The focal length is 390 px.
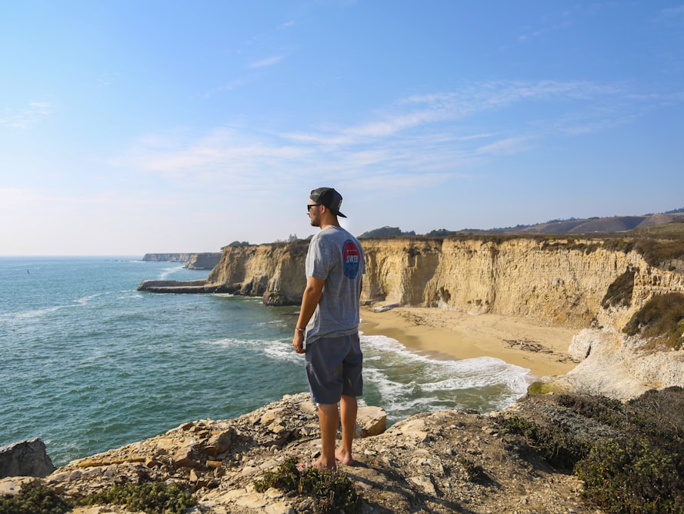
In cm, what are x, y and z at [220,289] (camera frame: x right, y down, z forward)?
(-1963, 522, 6180)

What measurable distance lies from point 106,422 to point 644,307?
2163 centimetres

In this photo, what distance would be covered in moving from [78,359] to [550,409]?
24.6 metres

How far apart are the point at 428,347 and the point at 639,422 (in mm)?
18739

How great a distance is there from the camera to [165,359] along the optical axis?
883 inches

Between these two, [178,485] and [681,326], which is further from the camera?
[681,326]

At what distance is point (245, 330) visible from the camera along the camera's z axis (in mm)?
31511

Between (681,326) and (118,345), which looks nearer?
(681,326)

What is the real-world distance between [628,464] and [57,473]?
6807 millimetres

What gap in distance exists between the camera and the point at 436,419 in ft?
20.8

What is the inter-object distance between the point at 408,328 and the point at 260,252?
34270 millimetres

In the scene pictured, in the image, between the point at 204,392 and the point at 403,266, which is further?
the point at 403,266

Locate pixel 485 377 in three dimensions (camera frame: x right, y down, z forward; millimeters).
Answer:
(6600, 5605, 18248)

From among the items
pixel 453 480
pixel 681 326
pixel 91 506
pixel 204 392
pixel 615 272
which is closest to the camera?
pixel 91 506

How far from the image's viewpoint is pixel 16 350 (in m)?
24.2

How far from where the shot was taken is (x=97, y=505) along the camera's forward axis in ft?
12.0

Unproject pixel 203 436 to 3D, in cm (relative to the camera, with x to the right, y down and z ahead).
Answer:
(-207, 267, 571)

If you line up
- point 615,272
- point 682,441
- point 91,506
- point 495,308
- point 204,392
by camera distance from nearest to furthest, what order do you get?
1. point 91,506
2. point 682,441
3. point 204,392
4. point 615,272
5. point 495,308

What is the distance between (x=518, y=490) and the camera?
442 cm

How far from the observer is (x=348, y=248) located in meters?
3.57

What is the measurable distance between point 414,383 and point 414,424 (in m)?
12.2

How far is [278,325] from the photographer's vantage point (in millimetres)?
33754

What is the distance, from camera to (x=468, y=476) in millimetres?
4503
